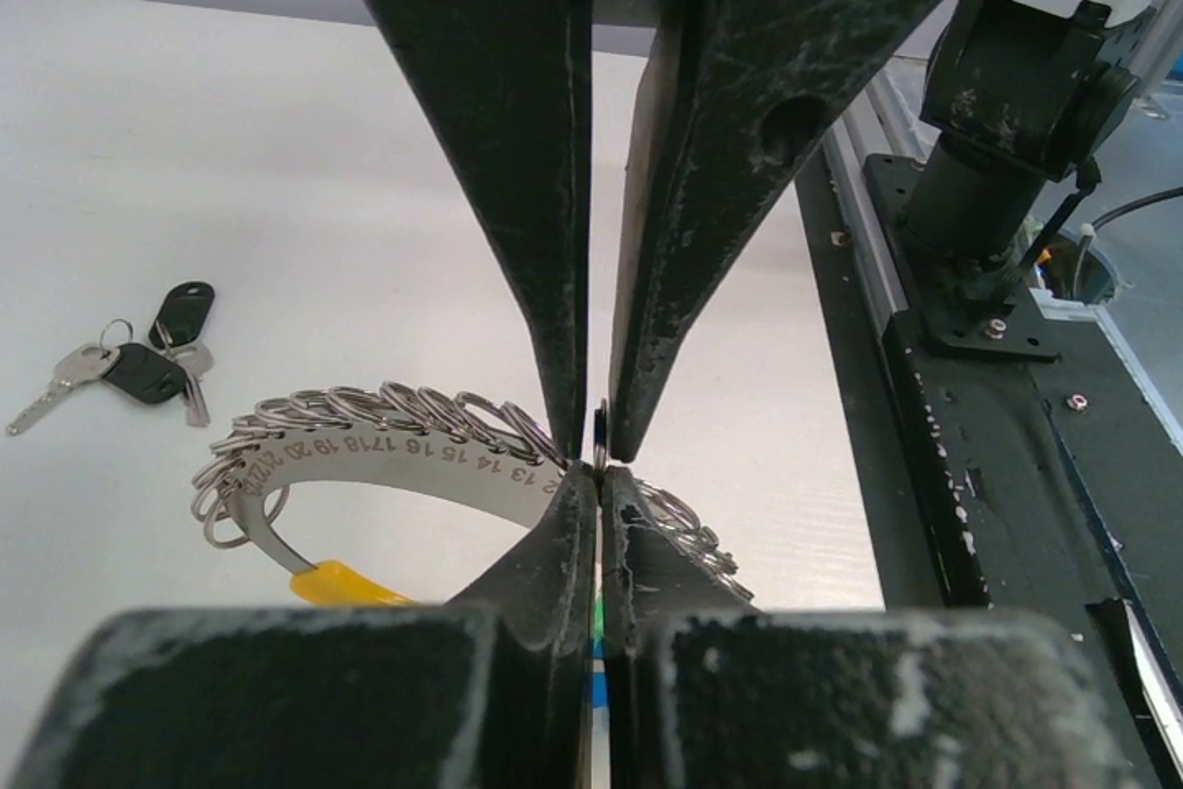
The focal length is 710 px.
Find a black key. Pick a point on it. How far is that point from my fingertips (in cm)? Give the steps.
Where the fingertips would meet: pixel (600, 482), depth ≈ 14.9 cm
Black key: pixel (147, 377), depth ≈ 30.7 cm
Ahead = object depth − fingertip depth = 30.7 − 14.9 = 15.8 cm
Right of the fingertips ≈ -20.0 cm
Down from the fingertips ≈ -2.7 cm
Straight-line distance = √(ahead² + right² + down²) = √(15.8² + (-20.0)² + (-2.7)²) = 25.6 cm
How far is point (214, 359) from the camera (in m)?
0.325
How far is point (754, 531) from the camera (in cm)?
28.9
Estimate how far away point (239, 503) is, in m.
0.167
